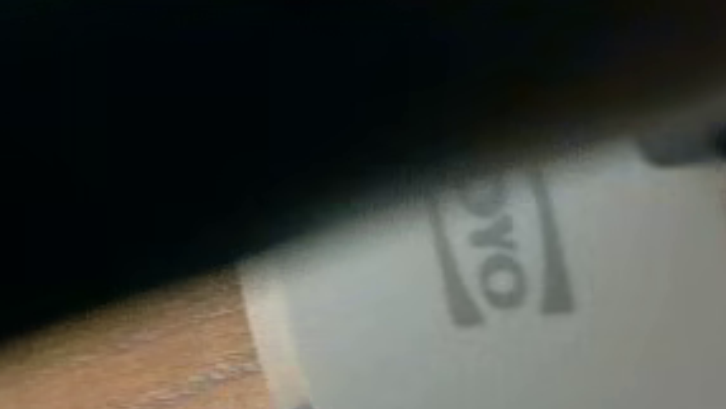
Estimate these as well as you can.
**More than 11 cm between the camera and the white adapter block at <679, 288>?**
No

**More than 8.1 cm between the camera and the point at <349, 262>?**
No

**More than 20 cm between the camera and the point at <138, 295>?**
No

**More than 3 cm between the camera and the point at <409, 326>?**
Yes

